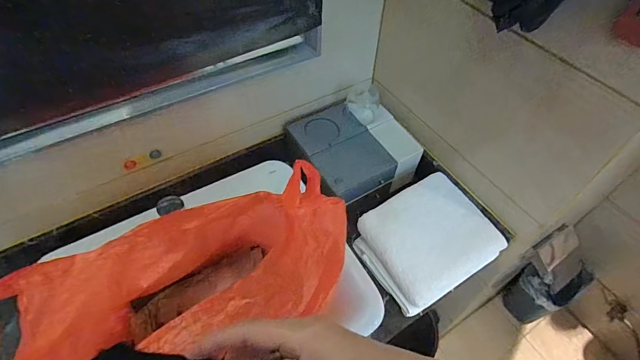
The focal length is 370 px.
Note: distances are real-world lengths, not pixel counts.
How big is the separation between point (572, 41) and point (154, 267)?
71.5cm

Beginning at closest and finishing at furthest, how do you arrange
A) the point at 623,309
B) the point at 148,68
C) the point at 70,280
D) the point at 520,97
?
1. the point at 70,280
2. the point at 520,97
3. the point at 148,68
4. the point at 623,309

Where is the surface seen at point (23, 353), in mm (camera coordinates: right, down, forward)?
(-333, 195, 436)

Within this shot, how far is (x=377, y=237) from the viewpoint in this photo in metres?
0.781

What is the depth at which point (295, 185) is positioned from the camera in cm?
47.8

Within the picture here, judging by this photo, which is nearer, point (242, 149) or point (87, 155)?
point (87, 155)

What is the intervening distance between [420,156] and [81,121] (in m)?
0.707

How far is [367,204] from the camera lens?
36.89 inches

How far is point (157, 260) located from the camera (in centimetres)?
58.9

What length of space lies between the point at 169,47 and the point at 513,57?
2.031 feet

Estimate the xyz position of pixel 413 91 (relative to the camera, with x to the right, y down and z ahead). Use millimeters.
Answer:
(226, -213, 870)

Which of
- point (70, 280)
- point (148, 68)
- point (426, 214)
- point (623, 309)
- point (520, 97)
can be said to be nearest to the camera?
point (70, 280)

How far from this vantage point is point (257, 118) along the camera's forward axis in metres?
0.858

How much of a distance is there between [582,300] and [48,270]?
1.639 m

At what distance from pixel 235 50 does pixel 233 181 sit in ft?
0.992

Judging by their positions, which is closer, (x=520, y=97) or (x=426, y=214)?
(x=520, y=97)

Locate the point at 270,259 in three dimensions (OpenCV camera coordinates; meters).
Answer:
(-0.063, 0.103, 0.485)

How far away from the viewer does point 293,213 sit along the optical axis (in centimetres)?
45.8

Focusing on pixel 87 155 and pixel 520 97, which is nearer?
pixel 520 97

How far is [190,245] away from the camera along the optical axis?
2.048 feet

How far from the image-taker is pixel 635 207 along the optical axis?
110.4 centimetres

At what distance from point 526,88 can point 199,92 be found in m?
0.624

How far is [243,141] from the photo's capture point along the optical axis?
0.869 metres
